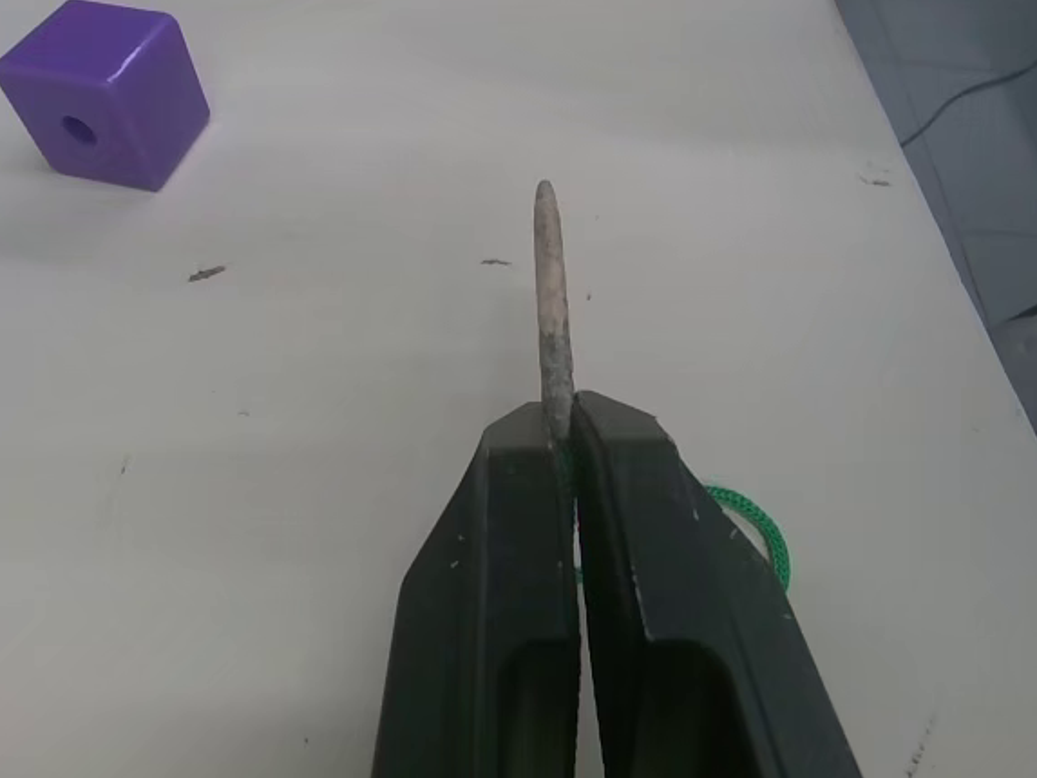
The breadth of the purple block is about 4.1 centimetres.
